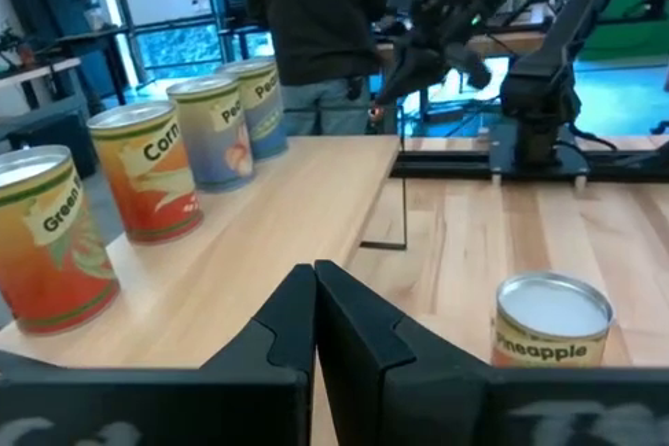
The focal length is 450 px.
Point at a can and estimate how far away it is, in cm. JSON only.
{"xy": [15, 192], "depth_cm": 23.2}
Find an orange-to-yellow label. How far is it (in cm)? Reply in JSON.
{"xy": [526, 349], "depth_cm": 29.1}
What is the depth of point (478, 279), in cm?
48.1
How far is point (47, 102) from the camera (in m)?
3.470
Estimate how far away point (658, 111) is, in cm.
267.1
